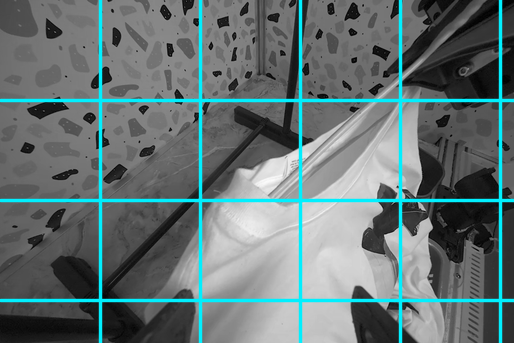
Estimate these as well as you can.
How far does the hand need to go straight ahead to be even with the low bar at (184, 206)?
33.9 centimetres
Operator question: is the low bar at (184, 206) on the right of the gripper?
No
